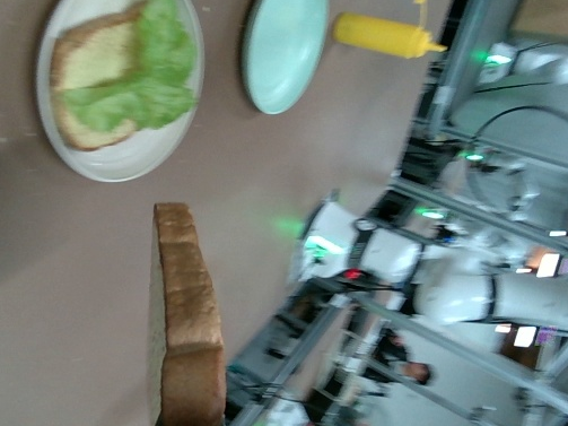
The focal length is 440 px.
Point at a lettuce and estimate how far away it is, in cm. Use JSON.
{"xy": [153, 96], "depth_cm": 44.3}
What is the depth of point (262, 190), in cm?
80.4
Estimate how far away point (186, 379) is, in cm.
12.0
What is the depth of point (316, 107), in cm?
84.7
